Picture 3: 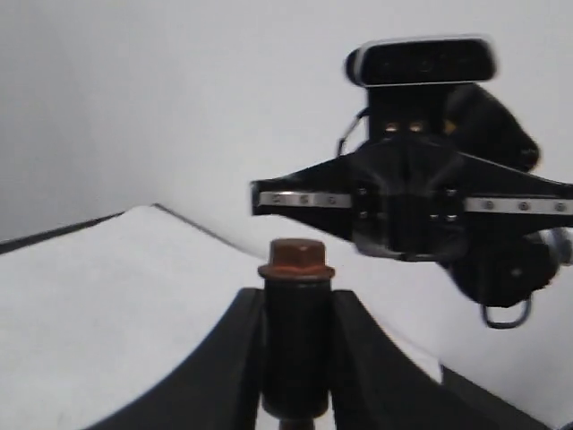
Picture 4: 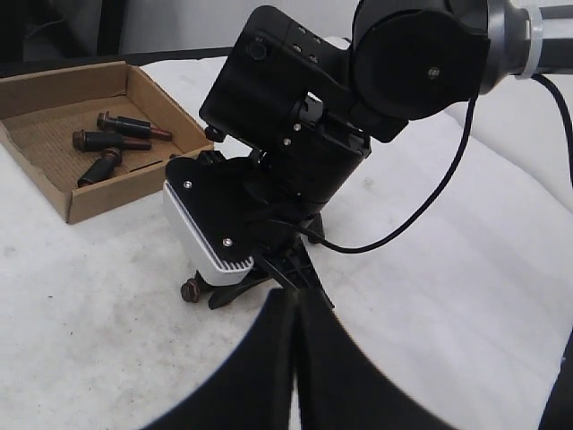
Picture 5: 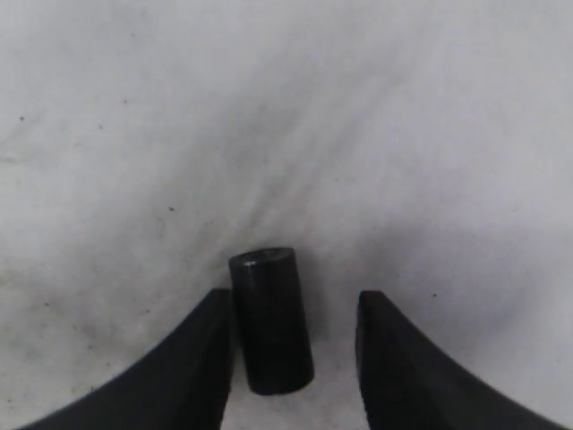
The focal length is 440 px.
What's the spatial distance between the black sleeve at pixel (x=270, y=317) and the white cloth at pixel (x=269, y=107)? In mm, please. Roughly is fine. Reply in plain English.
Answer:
The black sleeve at pixel (x=270, y=317) and the white cloth at pixel (x=269, y=107) are 58 mm apart.
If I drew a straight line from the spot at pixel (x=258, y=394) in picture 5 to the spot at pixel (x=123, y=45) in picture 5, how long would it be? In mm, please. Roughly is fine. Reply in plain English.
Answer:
The distance separating the spot at pixel (x=258, y=394) in picture 5 and the spot at pixel (x=123, y=45) in picture 5 is roughly 99 mm.
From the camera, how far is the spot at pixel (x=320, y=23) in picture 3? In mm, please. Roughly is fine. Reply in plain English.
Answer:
The camera is separated from the spot at pixel (x=320, y=23) in picture 3 by 662 mm.
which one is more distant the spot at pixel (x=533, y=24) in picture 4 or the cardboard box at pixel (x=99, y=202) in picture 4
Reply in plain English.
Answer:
Of the spot at pixel (x=533, y=24) in picture 4 and the cardboard box at pixel (x=99, y=202) in picture 4, the camera is farther from the cardboard box at pixel (x=99, y=202) in picture 4.
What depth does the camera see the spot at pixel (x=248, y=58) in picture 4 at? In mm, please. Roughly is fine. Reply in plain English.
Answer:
The spot at pixel (x=248, y=58) in picture 4 has a depth from the camera of 233 mm.
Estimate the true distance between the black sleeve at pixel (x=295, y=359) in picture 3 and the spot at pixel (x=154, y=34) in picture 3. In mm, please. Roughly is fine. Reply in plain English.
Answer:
The vector from the black sleeve at pixel (x=295, y=359) in picture 3 to the spot at pixel (x=154, y=34) in picture 3 has a length of 787 mm.
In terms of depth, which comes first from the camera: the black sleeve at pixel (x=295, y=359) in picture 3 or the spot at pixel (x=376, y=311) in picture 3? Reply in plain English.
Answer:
From the camera's viewpoint, the closer of the black sleeve at pixel (x=295, y=359) in picture 3 and the spot at pixel (x=376, y=311) in picture 3 is the black sleeve at pixel (x=295, y=359) in picture 3.
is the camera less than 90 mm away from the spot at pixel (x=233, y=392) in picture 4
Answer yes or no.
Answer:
Yes.
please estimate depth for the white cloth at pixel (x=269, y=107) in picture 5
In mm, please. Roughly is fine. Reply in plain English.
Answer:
By my estimate, the white cloth at pixel (x=269, y=107) in picture 5 is 126 mm from the camera.
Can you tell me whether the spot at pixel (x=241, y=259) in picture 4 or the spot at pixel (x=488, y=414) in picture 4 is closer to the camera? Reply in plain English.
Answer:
Between the spot at pixel (x=488, y=414) in picture 4 and the spot at pixel (x=241, y=259) in picture 4, the nearer to the camera turns out to be the spot at pixel (x=241, y=259) in picture 4.
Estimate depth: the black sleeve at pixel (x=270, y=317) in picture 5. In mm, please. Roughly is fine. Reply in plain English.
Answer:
The picture puts the black sleeve at pixel (x=270, y=317) in picture 5 at a depth of 112 mm.
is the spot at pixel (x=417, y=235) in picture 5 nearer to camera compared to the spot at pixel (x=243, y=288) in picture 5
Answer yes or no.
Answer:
No.
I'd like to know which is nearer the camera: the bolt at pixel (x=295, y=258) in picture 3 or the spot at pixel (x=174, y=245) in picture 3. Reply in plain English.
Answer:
Looking at the bolt at pixel (x=295, y=258) in picture 3 and the spot at pixel (x=174, y=245) in picture 3, what sits nearer the lens is the bolt at pixel (x=295, y=258) in picture 3.
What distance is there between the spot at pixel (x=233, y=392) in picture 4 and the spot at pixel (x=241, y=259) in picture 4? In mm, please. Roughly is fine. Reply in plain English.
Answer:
The distance of the spot at pixel (x=233, y=392) in picture 4 from the spot at pixel (x=241, y=259) in picture 4 is about 187 mm.
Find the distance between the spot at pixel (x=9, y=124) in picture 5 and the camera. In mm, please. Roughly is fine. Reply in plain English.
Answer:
The range from the camera to the spot at pixel (x=9, y=124) in picture 5 is 116 mm.
